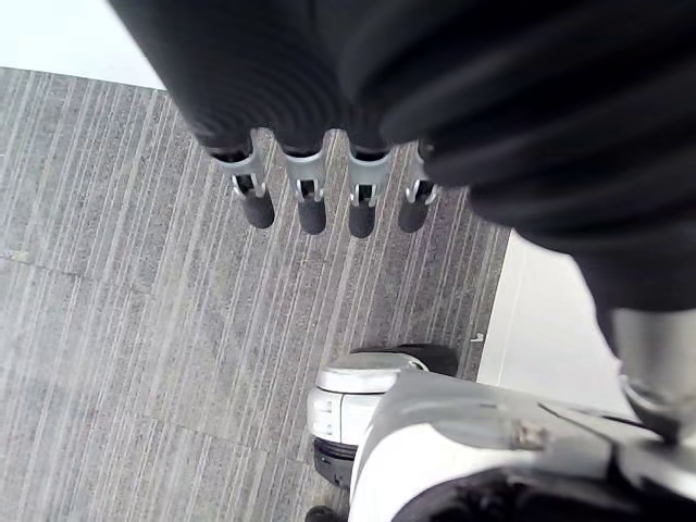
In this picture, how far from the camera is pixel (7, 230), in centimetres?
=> The depth is 65.0 centimetres.
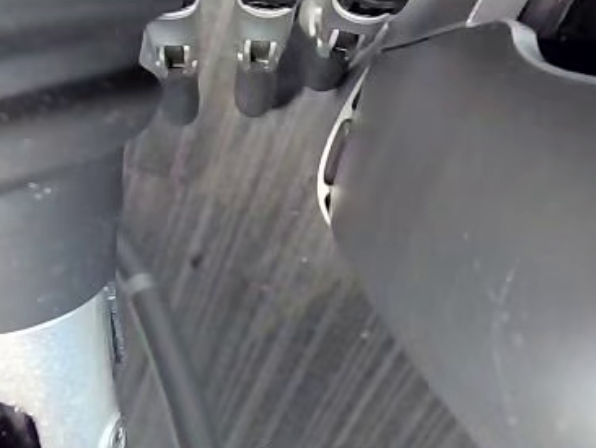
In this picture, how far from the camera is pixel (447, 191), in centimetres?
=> The depth is 11.3 centimetres.
